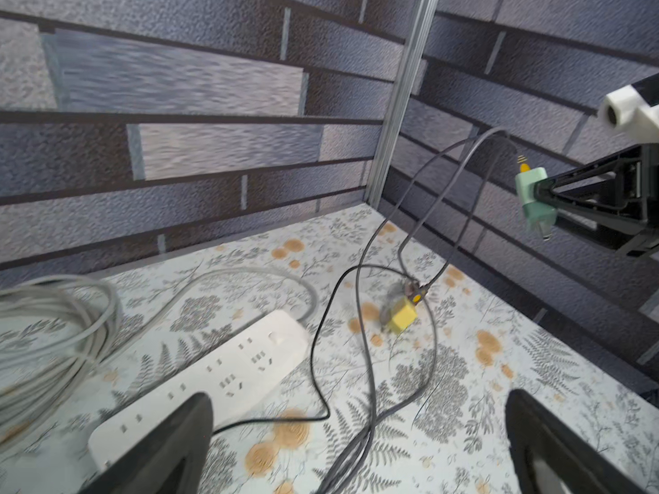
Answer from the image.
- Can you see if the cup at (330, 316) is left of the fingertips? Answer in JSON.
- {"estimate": null}
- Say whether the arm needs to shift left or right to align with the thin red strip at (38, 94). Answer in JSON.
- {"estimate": null}
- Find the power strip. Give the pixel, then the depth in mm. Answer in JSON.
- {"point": [218, 380], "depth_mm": 334}
